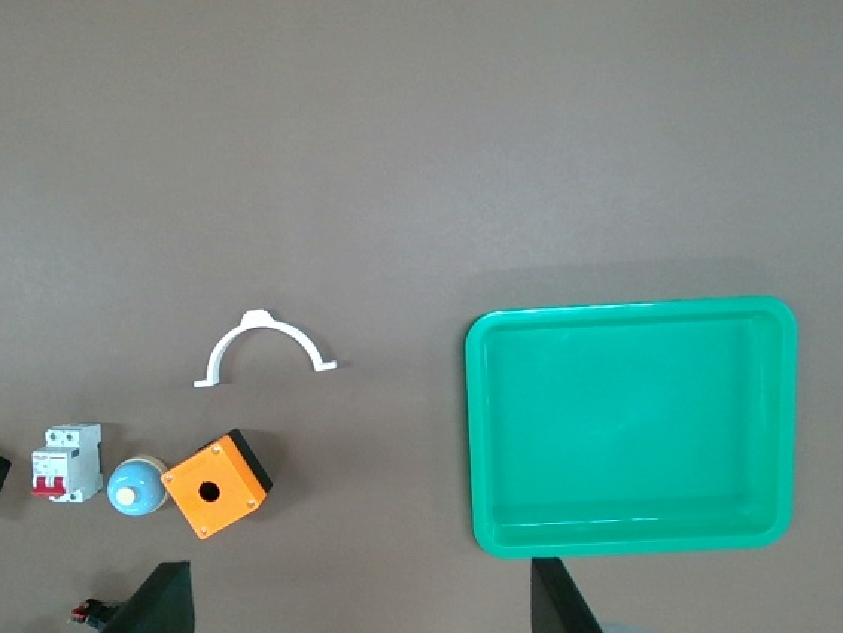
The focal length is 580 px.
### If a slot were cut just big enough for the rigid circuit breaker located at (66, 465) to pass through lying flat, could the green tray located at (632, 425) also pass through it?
No

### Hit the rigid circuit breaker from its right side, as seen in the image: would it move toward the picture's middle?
No

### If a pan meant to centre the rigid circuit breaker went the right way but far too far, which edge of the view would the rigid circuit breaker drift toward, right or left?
Right

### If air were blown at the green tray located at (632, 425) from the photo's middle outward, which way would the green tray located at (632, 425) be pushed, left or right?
Right

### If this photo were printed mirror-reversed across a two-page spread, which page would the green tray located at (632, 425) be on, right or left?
Left

